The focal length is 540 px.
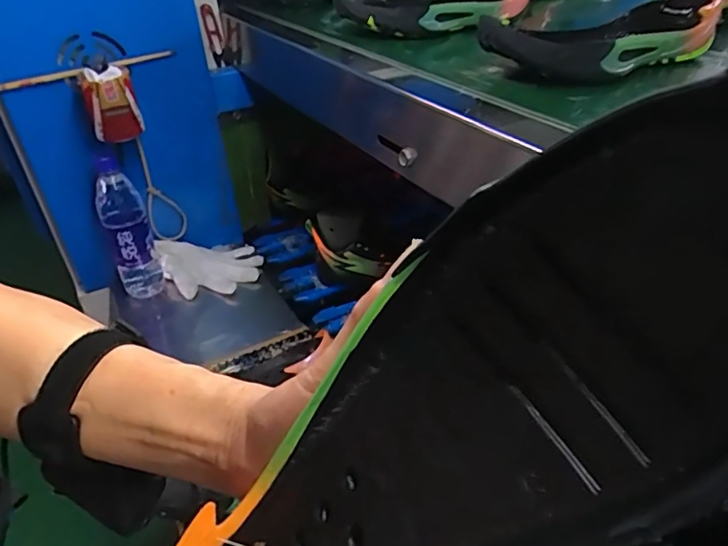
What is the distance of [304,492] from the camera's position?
0.199 metres

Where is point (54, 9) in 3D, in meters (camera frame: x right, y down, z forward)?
(-0.435, -0.372, 0.760)

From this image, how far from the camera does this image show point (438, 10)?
0.618m

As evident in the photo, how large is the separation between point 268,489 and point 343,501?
3.6 cm

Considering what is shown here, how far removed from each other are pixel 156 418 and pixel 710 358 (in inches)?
8.80

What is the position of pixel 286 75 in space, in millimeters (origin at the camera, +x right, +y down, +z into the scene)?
(-97, -247, 676)

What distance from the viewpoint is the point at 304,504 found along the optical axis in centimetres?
19.8

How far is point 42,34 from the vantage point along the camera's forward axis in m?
0.779

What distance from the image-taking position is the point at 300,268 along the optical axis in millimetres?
962

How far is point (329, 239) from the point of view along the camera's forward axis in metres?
0.878

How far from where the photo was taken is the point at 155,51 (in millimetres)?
794

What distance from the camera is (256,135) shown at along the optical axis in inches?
37.61

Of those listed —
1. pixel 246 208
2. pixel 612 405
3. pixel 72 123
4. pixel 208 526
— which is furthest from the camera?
pixel 246 208

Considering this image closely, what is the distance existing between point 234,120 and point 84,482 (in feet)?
2.382

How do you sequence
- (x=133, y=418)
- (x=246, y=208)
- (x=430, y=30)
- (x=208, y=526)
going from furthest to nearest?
(x=246, y=208)
(x=430, y=30)
(x=133, y=418)
(x=208, y=526)

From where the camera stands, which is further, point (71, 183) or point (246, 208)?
point (246, 208)

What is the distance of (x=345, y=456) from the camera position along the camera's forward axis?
18.7cm

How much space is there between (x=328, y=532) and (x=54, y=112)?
30.35 inches

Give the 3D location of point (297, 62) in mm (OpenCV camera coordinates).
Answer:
(-78, -249, 636)

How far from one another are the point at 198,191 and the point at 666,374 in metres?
0.866

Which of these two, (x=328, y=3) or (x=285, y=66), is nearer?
(x=285, y=66)

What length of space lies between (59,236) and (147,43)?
12.68 inches

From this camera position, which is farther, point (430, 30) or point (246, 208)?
point (246, 208)
